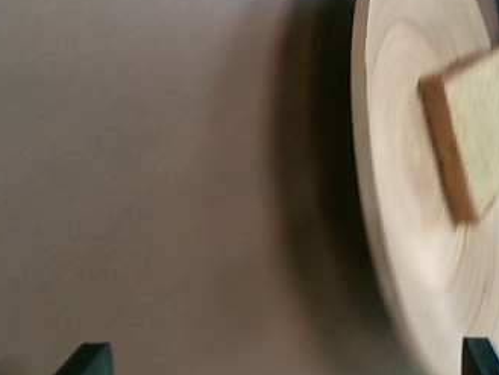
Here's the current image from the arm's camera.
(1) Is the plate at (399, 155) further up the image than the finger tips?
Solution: Yes.
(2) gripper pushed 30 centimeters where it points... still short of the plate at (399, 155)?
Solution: No.
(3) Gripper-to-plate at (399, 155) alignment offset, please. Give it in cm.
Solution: 5.6 centimeters right / 2.7 centimeters up.
